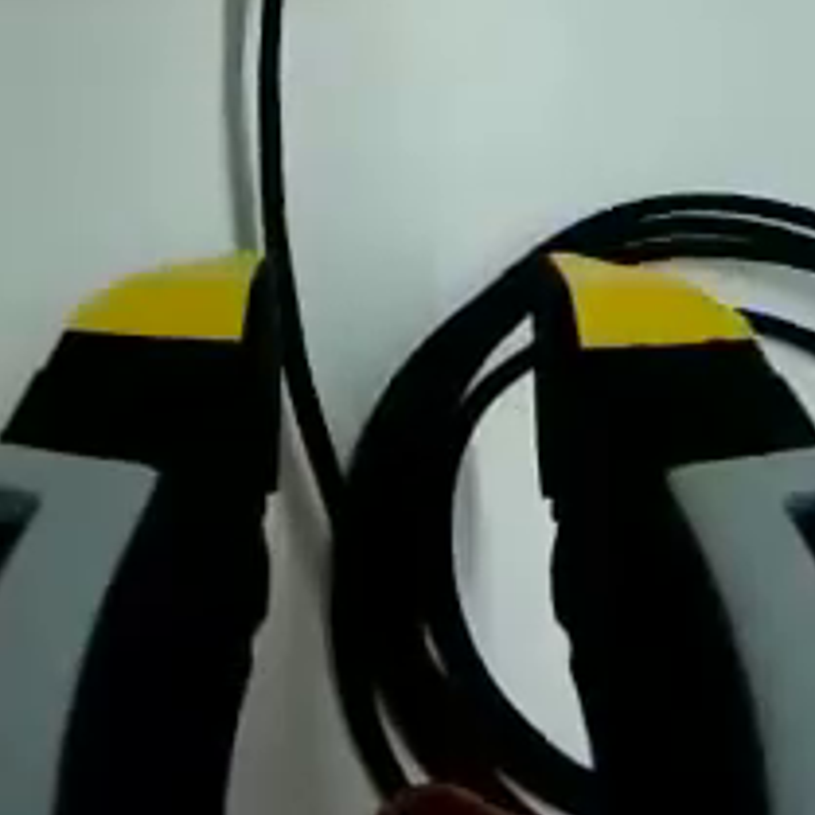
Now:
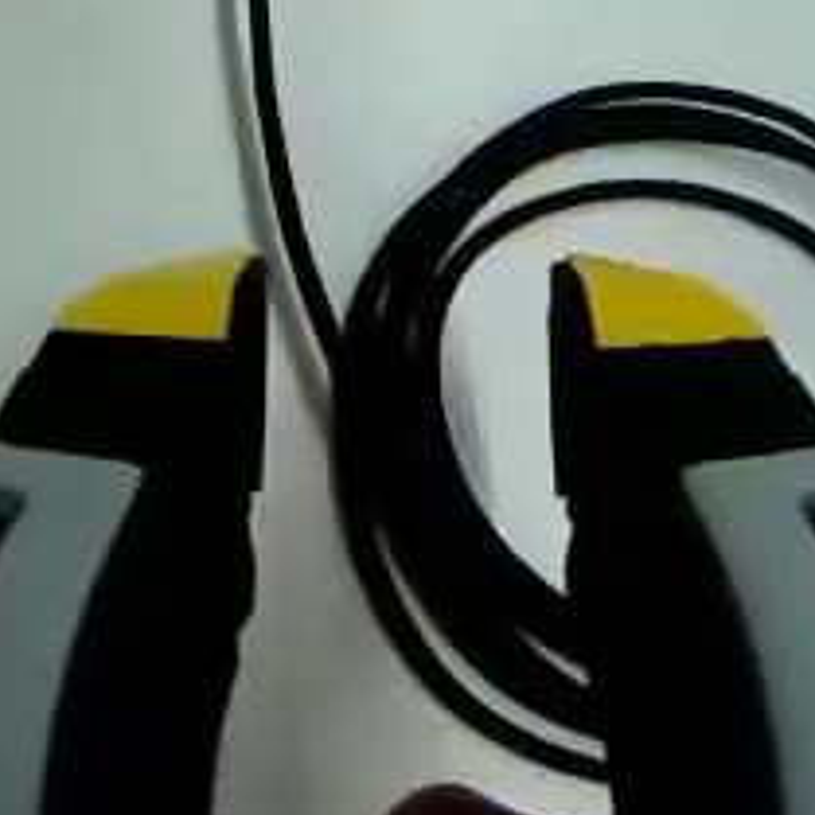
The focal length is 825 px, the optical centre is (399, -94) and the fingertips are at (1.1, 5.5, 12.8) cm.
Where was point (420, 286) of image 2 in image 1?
[434, 424]
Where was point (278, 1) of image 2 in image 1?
[290, 82]
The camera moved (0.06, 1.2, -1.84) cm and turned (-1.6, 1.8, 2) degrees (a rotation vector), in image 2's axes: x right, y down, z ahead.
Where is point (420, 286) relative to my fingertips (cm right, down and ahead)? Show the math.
In image 1: (434, 424)
Lens distortion: too large to triangulate
Depth by eye ≈ 14.1 cm
Right of the camera ≈ 0.4 cm
Down from the camera ≈ 7.0 cm
From the fingertips = (right, down, depth) − fingertips = (0.4, 7.0, 14.1) − (1.1, 5.5, 12.8) = (-0.7, 1.5, 1.3) cm
Between the fingers? maybe
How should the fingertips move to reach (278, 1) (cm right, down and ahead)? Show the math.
In image 1: (290, 82)
Lens distortion: small
Corrected for the turn = (290, 82) rotated by (1.6, -1.8, -2) degrees = (270, 63)
Disparity in y = 63 − 1 = 62 px
Pixels from centre = 63 − (-94) = 157 px
Depth = (focal length × move down − pixels from centre × move ahead) / disparity = (825 × 1.2 − 157 × (-1.84)) / 62 = (990 − (-288.88)) / 62 = 1278.88 / 62 = 20.6 cm
Right of the camera = (x − centre x) × depth / focal length = (278 − 399) × 20.6 / 825 = -3.0 cm
Down from the camera = (y − centre y) × depth / focal length = (1 − (-94)) × 20.6 / 825 = 2.4 cm
From the fingertips = (right, down, depth) − fingertips = (-3.0, 2.4, 20.6) − (1.1, 5.5, 12.8) = (-4.1, -3.1, 7.8) cm
Between the fingers? no
